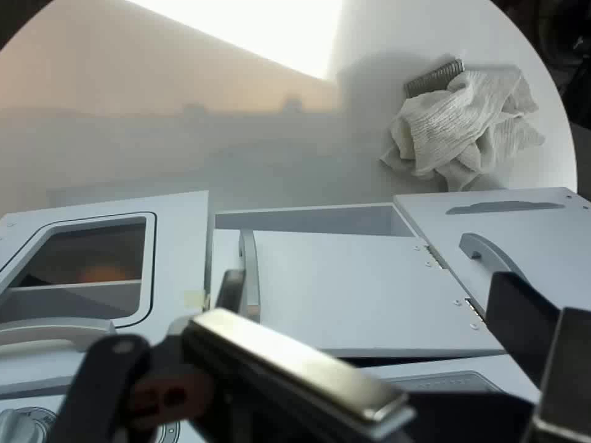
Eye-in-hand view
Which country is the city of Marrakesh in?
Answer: Marrakesh is in Morocco.
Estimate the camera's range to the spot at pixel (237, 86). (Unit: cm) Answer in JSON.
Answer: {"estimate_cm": 58.2}
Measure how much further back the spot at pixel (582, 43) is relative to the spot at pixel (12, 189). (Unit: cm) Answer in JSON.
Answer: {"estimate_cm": 73.9}
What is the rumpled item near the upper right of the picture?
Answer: A pale cloth
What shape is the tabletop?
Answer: Round
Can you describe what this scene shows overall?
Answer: A wrist or hand-held camera looks down past a dark gripper at a round white table. A white toy-like kitchen unit with doors, handles and knobs is on it, and a crumpled pale cloth lies nearby. Bright light falls across the far part of the table.
